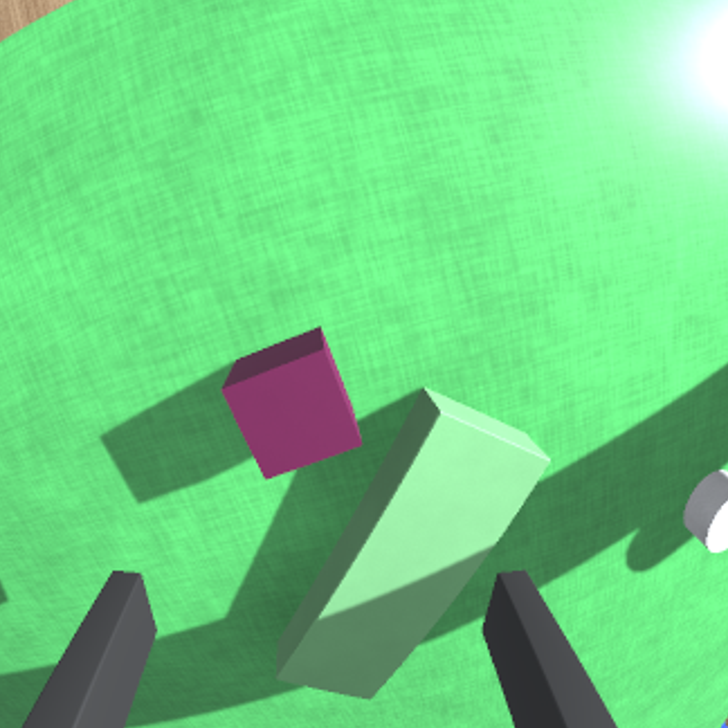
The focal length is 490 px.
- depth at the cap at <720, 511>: 20.0 centimeters
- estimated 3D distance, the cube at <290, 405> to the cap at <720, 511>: 22.7 centimeters
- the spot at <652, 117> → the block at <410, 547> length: 20.5 centimeters
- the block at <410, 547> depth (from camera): 17.5 centimeters
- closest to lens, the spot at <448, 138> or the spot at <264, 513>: the spot at <448, 138>
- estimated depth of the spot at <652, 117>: 16.5 centimeters
